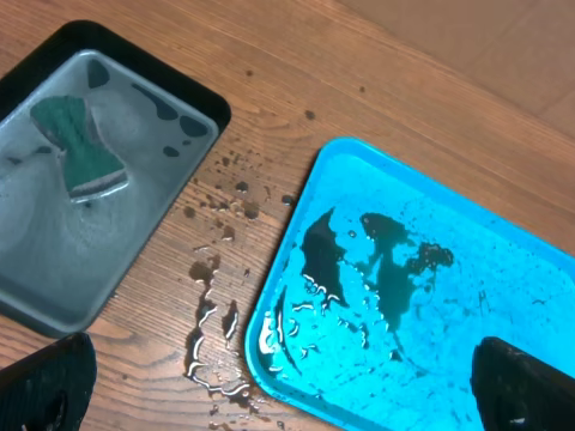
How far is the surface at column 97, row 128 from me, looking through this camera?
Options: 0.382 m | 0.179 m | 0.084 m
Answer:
0.382 m
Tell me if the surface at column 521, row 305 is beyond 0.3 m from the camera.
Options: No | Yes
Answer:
Yes
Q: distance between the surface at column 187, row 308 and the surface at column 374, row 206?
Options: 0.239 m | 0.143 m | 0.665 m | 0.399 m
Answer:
0.239 m
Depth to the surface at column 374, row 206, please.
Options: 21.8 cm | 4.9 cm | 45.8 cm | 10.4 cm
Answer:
45.8 cm
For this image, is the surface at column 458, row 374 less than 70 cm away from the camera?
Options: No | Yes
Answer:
Yes
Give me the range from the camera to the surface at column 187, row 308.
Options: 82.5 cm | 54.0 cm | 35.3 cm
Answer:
35.3 cm
